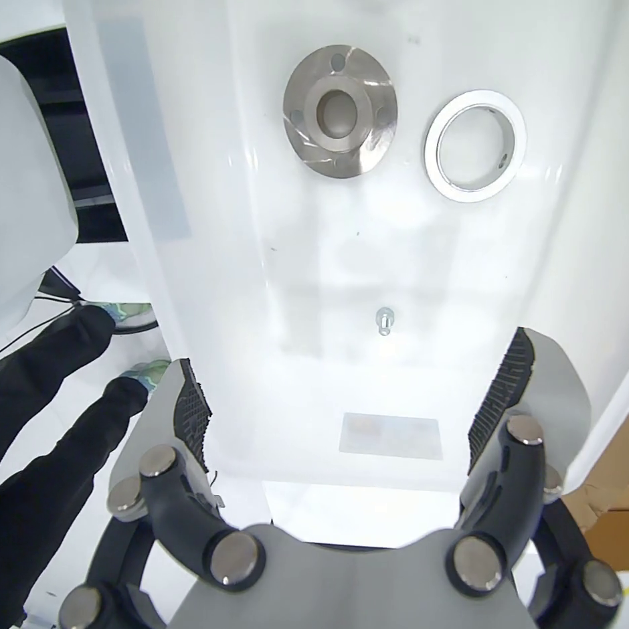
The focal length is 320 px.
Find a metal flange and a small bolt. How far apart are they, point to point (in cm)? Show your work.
Metal flange: pixel (340, 120), depth ≈ 14.4 cm
Small bolt: pixel (384, 321), depth ≈ 21.4 cm
Offset in the image plane ≈ 9.1 cm
Depth offset = 21.4 - 14.4 = 7.0 cm
Distance = √(offset in the image plane² + depth offset²) = √(9.1² + 7.0²) = 11.5 cm
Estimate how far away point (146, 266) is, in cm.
11.2
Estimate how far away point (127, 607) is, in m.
0.06
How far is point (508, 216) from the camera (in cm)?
17.9
